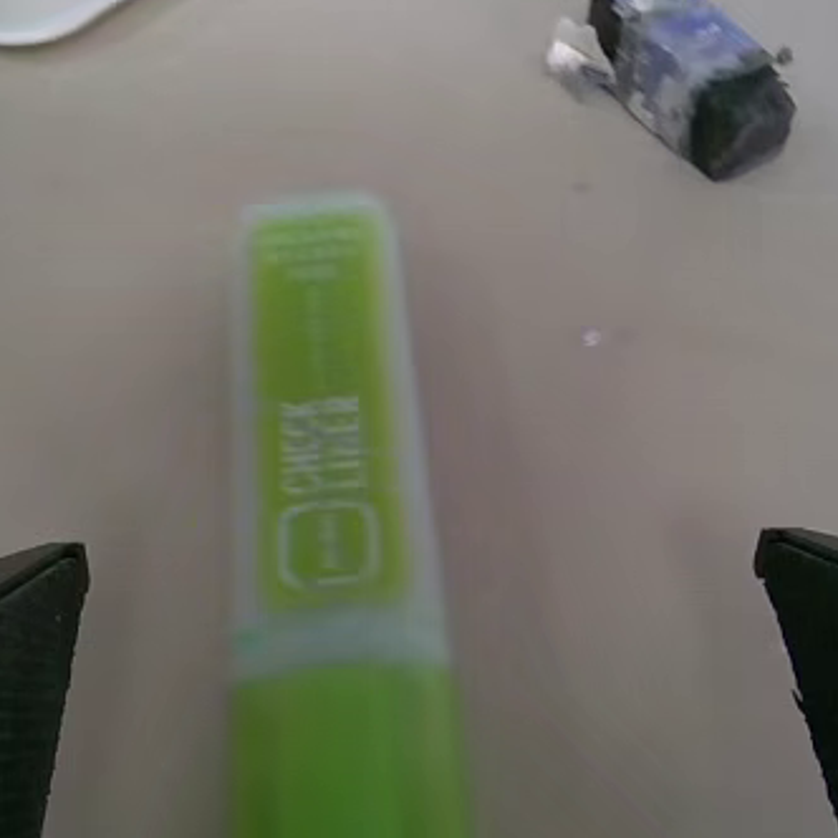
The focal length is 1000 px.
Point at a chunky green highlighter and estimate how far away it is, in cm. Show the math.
Position in the image: (336, 614)
Endpoints: (234, 609), (441, 605)
Size in the image = √((441 - 234)² + (609 - 605)²) = 207 px
True size ≈ 2.2 cm
Depth = focal length × true size / size in the image = 1000 × 2.2 / 207 = 10.6 cm
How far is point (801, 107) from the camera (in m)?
0.160
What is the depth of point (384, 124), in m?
0.164
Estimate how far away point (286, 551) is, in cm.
10.9
